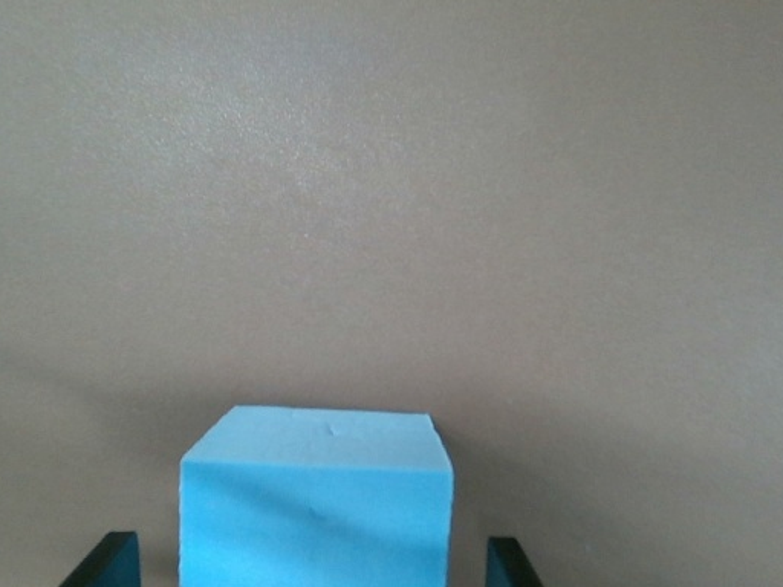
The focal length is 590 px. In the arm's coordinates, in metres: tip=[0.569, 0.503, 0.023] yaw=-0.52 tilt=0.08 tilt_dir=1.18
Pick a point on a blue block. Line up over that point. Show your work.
Blue block: at (315, 560)
Where the gripper would land: (318, 547)
Offset right in the image ≈ 0.002 m
Offset up in the image ≈ 0.011 m, ignoring height (the point only appears below the landing spot because of the viewpoint)
Image right, in the arm's axes = (cos(yaw), sin(yaw)) = (cos(-0.52), sin(-0.52)) = (0.868, -0.497)
Image up, in the arm's axes = (-sin(yaw), cos(yaw)) = (0.497, 0.868)
Move = offset right · image right + offset up · image up = 0.002 · (0.868, -0.497) + 0.011 · (0.497, 0.868) = (0.007, 0.009) m
Goal = tip + move = (0.569, 0.503) + (0.007, 0.009) = (0.576, 0.512) m
Distance to move = √(0.007² + 0.009²) = 0.011 m
Already lined up (within 0.02 m)? 0.011 < 0.02, so yes
